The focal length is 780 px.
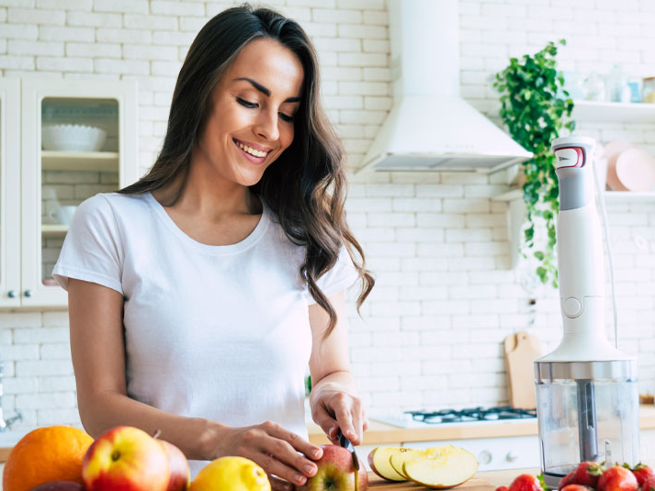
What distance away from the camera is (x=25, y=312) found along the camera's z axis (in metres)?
3.46

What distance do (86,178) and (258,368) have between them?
2.14 meters

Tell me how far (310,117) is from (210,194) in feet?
0.85

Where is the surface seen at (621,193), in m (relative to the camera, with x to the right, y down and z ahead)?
(1.38, -0.25, 3.63)

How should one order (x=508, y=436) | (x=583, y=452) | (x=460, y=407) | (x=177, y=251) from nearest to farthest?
(x=583, y=452) → (x=177, y=251) → (x=508, y=436) → (x=460, y=407)

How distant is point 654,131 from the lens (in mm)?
4079

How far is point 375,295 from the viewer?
371 cm

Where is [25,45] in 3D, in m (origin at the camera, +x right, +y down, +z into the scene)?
(-1.36, -0.90, 3.54)

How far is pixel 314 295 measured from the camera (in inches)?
63.7

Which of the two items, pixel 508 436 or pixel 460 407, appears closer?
pixel 508 436

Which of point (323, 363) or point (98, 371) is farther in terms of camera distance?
point (323, 363)

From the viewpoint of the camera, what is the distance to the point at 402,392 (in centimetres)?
369

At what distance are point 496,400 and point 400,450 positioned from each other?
8.11 ft

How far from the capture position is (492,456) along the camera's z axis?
3090 millimetres

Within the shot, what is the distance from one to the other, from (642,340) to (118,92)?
2.81 metres

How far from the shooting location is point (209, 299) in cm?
147

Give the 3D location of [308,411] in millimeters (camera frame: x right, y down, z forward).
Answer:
(-89, 764, 3590)

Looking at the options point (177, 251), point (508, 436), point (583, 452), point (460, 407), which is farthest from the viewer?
point (460, 407)

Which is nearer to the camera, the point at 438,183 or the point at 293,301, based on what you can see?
the point at 293,301

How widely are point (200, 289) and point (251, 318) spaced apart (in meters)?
0.11

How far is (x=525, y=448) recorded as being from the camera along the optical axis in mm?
3117

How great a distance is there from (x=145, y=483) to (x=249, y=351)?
69cm

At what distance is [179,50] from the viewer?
3.66 metres
